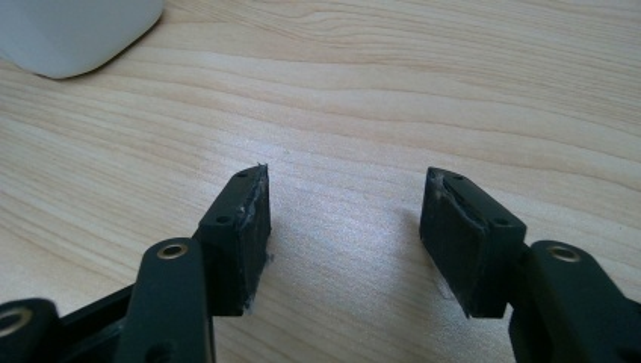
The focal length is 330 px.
Checking: how far is the spot at pixel (x=219, y=348) from my camera right now?
Answer:
92 millimetres
Which lies at the greater depth: the spot at pixel (x=531, y=133) or the spot at pixel (x=481, y=204)?
Answer:
The spot at pixel (x=531, y=133)
For this image, determine the depth of the spot at pixel (x=443, y=212).
Answer:
82 millimetres
Is the spot at pixel (x=226, y=49) or is the spot at pixel (x=393, y=162) the farther one from the camera?
Answer:
The spot at pixel (x=226, y=49)
